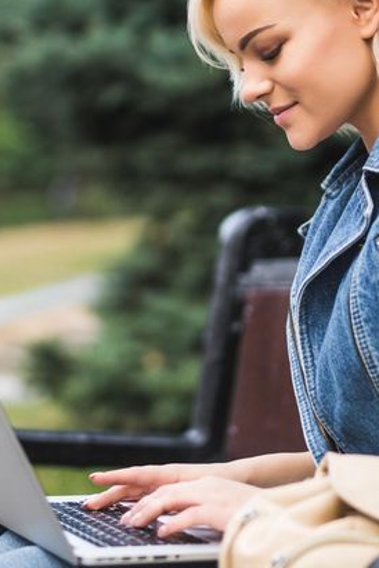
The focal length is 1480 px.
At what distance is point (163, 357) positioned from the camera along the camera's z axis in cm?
733

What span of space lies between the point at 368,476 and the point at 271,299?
1764 mm

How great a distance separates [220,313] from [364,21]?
162cm

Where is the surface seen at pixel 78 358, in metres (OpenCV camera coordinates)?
(-0.58, 0.39, 7.71)

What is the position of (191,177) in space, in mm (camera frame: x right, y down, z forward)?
(11, -534, 7411)

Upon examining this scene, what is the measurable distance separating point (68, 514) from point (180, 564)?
0.29 meters

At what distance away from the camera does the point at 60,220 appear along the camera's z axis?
126 ft

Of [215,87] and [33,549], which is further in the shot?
[215,87]

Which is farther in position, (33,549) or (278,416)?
(278,416)

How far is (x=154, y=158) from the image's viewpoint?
7407mm

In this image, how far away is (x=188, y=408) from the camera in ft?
23.7

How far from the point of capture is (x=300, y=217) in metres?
3.62

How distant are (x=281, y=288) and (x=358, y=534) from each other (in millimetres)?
1737

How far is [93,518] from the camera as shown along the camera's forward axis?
81.3 inches

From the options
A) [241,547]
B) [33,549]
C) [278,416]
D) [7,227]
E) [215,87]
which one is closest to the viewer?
[241,547]

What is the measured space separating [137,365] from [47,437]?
412 centimetres

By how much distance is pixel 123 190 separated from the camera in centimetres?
779

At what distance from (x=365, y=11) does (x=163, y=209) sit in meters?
5.59

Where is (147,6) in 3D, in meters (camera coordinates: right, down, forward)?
(-0.20, -1.35, 7.14)

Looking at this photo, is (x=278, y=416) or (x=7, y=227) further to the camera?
(x=7, y=227)

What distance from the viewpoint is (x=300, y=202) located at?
684cm

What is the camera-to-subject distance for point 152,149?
24.3ft

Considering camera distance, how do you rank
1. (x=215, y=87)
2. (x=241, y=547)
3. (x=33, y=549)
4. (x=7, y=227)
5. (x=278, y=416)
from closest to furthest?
1. (x=241, y=547)
2. (x=33, y=549)
3. (x=278, y=416)
4. (x=215, y=87)
5. (x=7, y=227)
